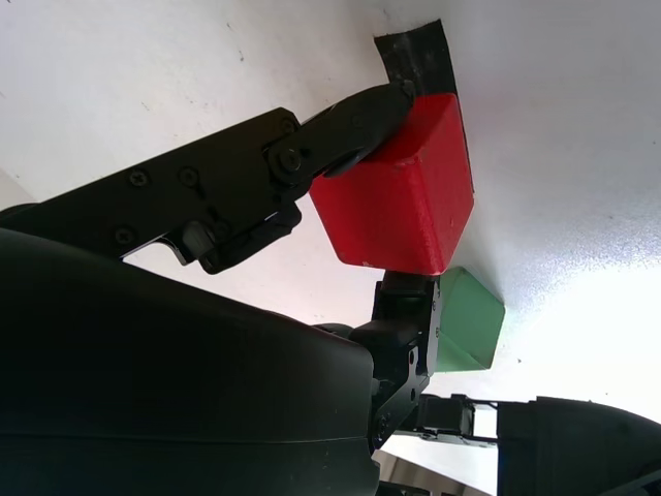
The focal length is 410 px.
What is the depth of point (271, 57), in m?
0.198
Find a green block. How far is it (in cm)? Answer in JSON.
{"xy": [470, 319], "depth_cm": 25.0}
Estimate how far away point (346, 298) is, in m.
0.345
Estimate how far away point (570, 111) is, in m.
0.157
